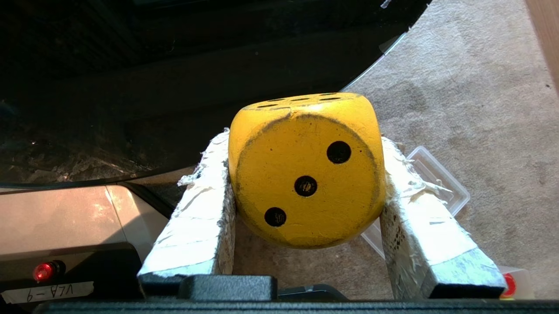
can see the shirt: 0
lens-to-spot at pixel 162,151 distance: 29 cm
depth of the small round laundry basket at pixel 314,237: not visible
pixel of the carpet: 458,87
